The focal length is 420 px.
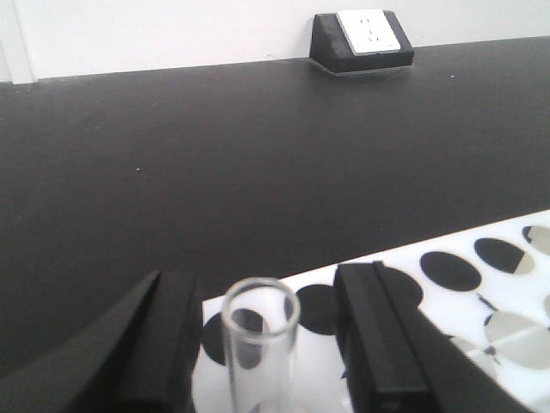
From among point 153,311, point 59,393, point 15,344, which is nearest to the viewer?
point 59,393

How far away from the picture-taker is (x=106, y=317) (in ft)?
0.29

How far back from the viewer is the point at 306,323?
0.491 feet

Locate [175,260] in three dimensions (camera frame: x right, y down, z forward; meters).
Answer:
(-0.065, 0.051, 0.302)

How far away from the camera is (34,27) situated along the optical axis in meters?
0.55

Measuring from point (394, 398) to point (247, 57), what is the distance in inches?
25.75

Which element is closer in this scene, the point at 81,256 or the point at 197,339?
the point at 197,339

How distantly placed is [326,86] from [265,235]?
1.113 feet

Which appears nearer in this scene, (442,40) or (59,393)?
(59,393)

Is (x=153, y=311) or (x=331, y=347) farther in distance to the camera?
(x=331, y=347)

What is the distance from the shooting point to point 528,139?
0.49 metres

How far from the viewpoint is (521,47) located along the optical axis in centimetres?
80.9

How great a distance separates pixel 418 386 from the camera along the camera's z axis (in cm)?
7.4

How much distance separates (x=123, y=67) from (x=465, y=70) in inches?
20.81

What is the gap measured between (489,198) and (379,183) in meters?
0.10

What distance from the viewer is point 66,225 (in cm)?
33.0

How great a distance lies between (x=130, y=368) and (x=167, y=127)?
0.42 metres

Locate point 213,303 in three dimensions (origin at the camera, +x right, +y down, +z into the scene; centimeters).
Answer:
(-1.9, 4.1, 15.4)

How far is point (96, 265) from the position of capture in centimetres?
29.6

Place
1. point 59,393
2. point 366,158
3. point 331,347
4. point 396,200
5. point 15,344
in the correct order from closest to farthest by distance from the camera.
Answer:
1. point 59,393
2. point 331,347
3. point 15,344
4. point 396,200
5. point 366,158

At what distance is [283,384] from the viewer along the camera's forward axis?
0.305 feet

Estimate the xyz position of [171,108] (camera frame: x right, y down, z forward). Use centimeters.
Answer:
(-11.6, -9.7, 51.8)

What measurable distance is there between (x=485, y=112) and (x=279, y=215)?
1.162ft
